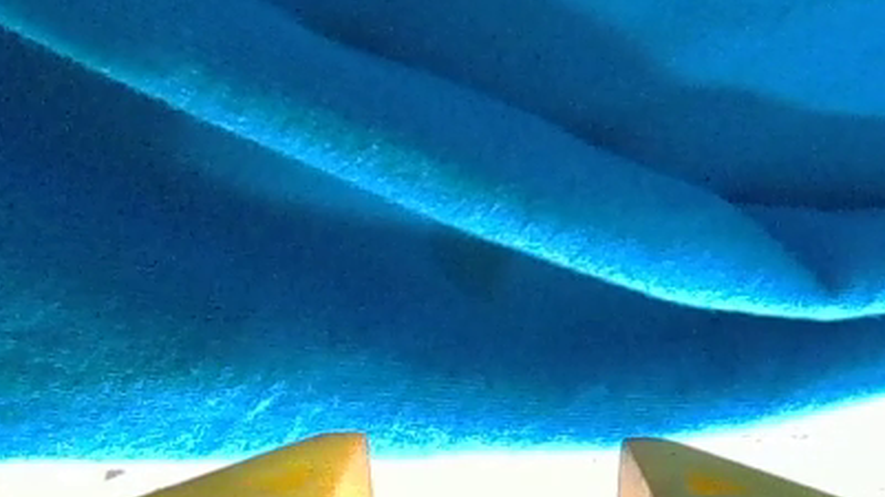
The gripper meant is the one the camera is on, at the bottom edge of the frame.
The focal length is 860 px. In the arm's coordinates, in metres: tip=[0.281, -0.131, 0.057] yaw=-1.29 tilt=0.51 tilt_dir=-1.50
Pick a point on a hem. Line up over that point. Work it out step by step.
Hem: at (327, 389)
Where the gripper would land: (350, 259)
Offset right in the picture ≈ -0.007 m
Offset up in the picture ≈ -0.019 m
Picture right, in the arm's axes = (cos(yaw), sin(yaw)) = (cos(-1.29), sin(-1.29)) = (0.277, -0.961)
Picture up, in the arm's axes = (-sin(yaw), cos(yaw)) = (0.961, 0.277)
Move = offset right × picture right + offset up × picture up = -0.007 × (0.277, -0.961) + (-0.019) × (0.961, 0.277) = (-0.020, 0.001) m
Goal = tip + move = (0.281, -0.131) + (-0.020, 0.001) = (0.261, -0.130) m
Distance to move = √((-0.020)² + 0.001²) = 0.02002 m
Lined up to begin with (within 0.02 m)? 0.02002 ≥ 0.02, so no
